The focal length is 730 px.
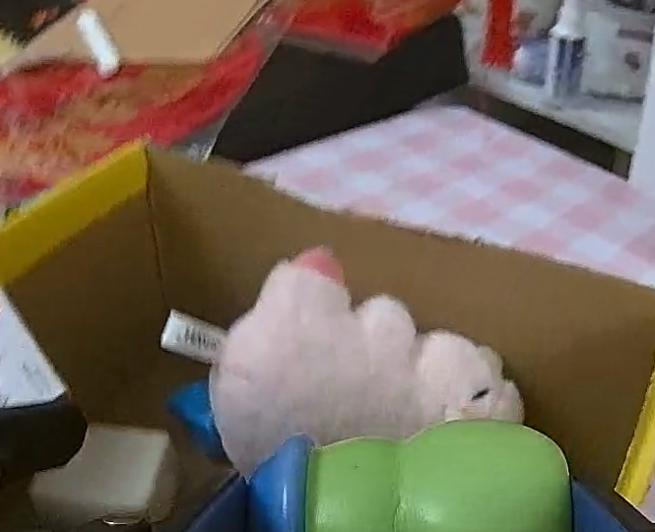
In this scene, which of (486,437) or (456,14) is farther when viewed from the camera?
(456,14)

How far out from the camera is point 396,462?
0.135 meters

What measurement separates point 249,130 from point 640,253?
11.65 inches

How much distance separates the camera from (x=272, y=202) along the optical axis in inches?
11.19

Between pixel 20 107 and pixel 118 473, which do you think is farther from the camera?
pixel 20 107

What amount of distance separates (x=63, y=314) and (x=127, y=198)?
0.056m

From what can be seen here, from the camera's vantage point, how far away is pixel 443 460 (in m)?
0.130

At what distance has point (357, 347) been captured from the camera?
0.760ft

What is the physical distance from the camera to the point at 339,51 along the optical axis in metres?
0.597

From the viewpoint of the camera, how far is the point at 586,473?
25.9cm

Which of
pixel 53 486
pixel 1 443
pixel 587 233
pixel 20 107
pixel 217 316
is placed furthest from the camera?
pixel 20 107

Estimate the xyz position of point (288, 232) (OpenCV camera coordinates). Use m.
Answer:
(-0.015, -0.013, 0.287)

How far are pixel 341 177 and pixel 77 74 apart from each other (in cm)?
30.3

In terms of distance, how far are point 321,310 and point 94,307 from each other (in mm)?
124

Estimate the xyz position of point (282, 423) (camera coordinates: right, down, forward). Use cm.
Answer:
(-1.4, 4.8, 22.4)

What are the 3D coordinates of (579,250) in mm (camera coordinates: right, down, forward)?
(158, -11, 446)

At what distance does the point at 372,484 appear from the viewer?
130 millimetres

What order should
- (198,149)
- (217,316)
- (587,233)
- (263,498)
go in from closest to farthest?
(263,498) < (217,316) < (587,233) < (198,149)

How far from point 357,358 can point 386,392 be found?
0.014 meters

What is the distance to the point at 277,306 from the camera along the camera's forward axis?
23.6 cm

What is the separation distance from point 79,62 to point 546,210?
46.1cm

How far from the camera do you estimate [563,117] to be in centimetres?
63.0

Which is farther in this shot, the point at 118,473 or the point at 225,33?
the point at 225,33
